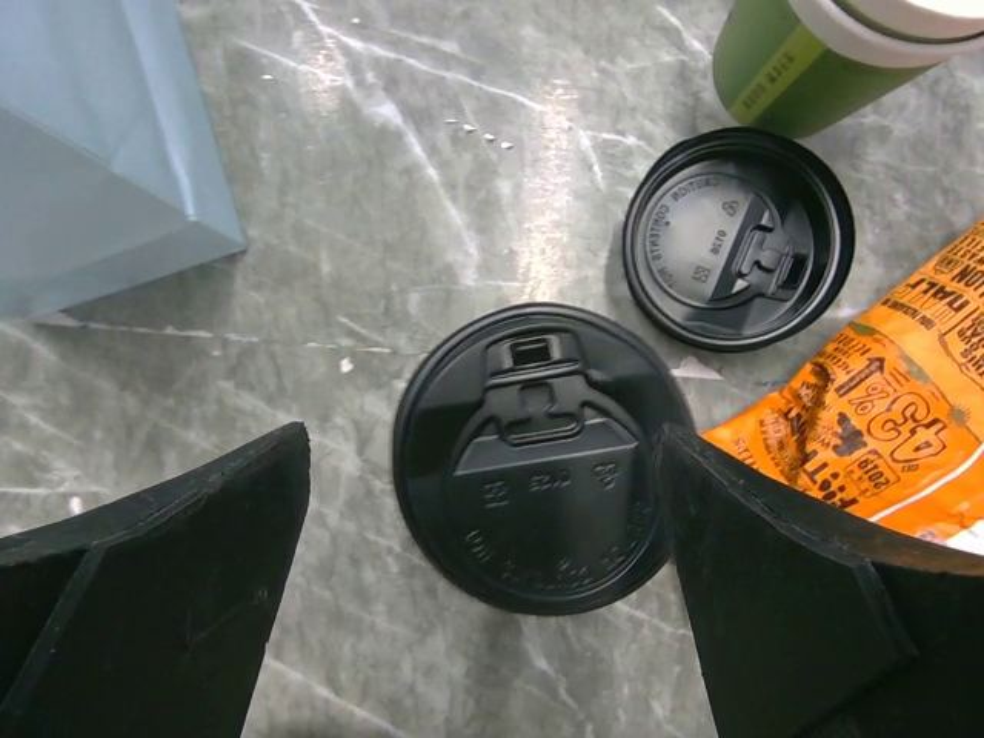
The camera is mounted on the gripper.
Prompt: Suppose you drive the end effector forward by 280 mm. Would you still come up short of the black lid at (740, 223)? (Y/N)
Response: N.

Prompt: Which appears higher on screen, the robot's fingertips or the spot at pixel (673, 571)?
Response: The robot's fingertips.

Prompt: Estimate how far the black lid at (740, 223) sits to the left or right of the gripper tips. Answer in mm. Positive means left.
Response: -106

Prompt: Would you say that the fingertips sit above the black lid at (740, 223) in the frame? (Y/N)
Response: N.

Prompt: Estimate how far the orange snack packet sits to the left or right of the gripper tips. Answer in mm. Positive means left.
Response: -153

